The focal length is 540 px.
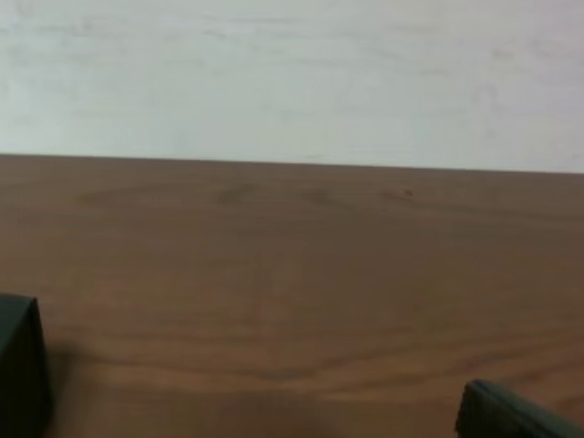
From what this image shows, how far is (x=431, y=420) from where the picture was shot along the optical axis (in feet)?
1.067

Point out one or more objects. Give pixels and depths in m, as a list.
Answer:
- table (333, 265): 0.455 m

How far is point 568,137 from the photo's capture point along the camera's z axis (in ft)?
2.102

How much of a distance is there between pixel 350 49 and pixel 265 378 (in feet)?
1.151

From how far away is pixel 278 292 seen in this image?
0.414 m

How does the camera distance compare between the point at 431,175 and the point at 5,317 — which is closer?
the point at 5,317

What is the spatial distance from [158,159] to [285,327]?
291mm

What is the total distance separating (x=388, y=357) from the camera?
367mm

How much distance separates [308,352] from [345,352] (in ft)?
0.080

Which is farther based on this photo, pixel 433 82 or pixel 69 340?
pixel 433 82

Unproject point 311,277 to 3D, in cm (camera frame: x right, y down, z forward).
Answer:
(1.4, 4.6, 43.7)

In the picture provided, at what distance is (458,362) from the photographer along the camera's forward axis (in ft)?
1.219

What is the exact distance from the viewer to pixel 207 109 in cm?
56.4

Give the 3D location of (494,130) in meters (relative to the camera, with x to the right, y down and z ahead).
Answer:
(0.212, -0.094, 0.623)

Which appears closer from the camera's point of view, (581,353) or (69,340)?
(69,340)

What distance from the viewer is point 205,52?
0.533 meters

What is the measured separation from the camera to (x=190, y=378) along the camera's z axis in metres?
0.325

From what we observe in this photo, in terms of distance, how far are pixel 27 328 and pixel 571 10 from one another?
1.856 ft
